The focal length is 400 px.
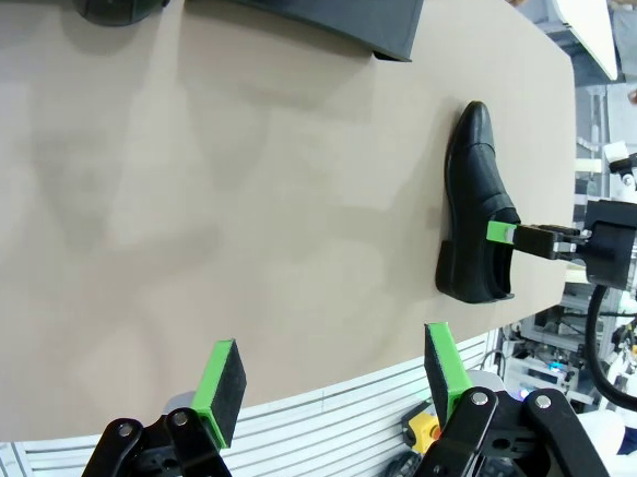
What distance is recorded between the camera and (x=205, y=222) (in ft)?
1.11

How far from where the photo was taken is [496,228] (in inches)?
16.92

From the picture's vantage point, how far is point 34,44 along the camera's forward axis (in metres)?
0.23

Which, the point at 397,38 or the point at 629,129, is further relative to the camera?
the point at 629,129

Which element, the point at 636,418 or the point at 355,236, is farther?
the point at 636,418

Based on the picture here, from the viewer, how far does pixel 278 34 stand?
34.9 centimetres

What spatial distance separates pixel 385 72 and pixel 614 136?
391.8cm

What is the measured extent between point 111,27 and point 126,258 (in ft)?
0.63

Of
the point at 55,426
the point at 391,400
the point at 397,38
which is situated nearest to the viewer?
the point at 55,426

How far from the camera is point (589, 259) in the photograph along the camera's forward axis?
12.82 inches

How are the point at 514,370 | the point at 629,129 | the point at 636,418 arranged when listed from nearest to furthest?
the point at 636,418 < the point at 514,370 < the point at 629,129

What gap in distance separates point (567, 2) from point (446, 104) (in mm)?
670

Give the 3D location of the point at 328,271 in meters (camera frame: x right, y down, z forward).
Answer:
(0.010, 0.035, 0.419)

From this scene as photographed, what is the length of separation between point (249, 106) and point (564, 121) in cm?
73.0

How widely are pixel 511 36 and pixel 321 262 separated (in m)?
0.54

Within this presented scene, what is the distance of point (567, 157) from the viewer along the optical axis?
75.2 centimetres

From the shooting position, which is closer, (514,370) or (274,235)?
(274,235)

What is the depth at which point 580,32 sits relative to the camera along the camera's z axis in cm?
78.5

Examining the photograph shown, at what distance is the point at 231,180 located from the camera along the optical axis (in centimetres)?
34.5

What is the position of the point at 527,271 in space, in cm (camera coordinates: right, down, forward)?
(40.0, 6.3, 68.9)

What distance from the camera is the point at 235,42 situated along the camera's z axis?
0.33 m

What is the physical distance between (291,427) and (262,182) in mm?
422

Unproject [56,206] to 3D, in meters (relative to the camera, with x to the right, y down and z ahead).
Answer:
(-0.205, -0.024, 0.263)
